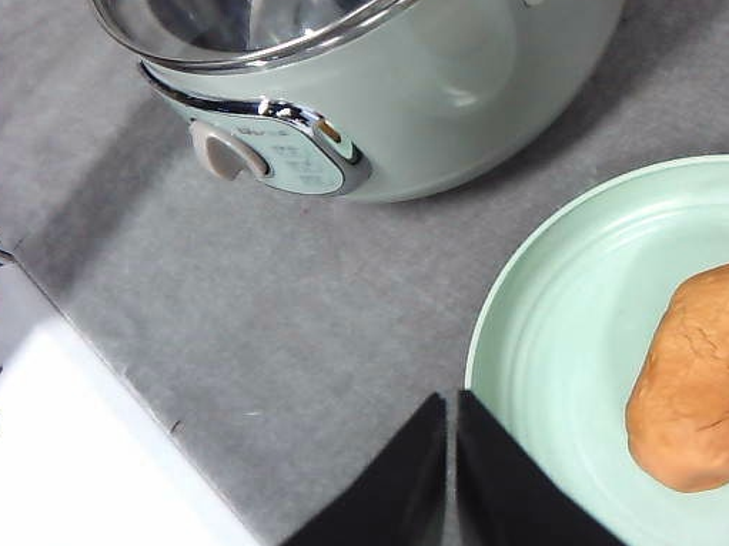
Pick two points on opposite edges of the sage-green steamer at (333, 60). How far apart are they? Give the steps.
True size: about 20.4 cm
Edges: (140, 60), (598, 60)
Size in pixels = 598 - 140 = 458 px
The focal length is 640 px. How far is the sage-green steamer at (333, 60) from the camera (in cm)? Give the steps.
Distance = focal length * true size / size in pixels = 640 * 20.4 / 458 = 28.5 cm
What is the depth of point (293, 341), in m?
0.355
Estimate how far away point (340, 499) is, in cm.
8.5
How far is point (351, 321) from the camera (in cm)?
34.6
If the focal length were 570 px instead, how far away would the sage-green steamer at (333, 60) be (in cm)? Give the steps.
Distance = focal length * true size / size in pixels = 570 * 20.4 / 458 = 25.4 cm
